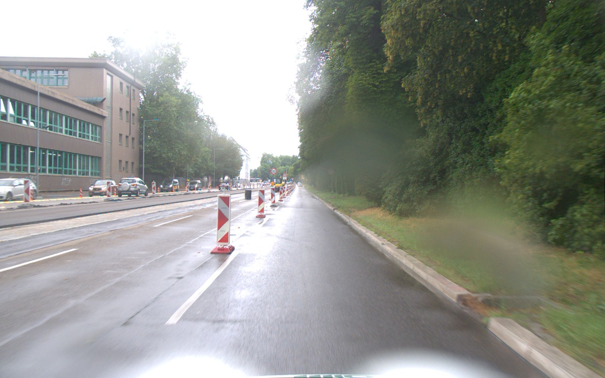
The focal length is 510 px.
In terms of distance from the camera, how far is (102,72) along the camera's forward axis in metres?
68.2

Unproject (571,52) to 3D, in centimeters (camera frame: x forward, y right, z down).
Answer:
(1163, 604, -290)

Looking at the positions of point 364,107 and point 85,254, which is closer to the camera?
point 85,254

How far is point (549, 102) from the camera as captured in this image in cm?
1026

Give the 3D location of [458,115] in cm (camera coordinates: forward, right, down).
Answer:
(1901, 563, -250)

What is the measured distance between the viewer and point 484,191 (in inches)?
688

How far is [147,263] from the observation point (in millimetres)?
9070

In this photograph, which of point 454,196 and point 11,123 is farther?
point 11,123

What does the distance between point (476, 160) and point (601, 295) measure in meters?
12.5

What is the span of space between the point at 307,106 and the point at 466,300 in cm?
3928

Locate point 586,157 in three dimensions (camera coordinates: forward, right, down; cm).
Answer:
(914, 500, -48)

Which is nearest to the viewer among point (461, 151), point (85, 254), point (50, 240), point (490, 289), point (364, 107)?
point (490, 289)

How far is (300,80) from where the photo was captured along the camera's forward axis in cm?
4652

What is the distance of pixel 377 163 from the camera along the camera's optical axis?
26.0 m

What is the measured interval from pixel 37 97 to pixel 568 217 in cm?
5285

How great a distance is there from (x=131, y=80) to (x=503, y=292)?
258 feet

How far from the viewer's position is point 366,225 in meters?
17.3

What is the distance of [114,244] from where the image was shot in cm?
1134

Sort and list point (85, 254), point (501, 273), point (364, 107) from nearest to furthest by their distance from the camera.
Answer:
1. point (501, 273)
2. point (85, 254)
3. point (364, 107)

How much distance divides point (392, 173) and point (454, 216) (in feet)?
11.9

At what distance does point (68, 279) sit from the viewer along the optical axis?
735cm

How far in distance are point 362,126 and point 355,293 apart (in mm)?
19366
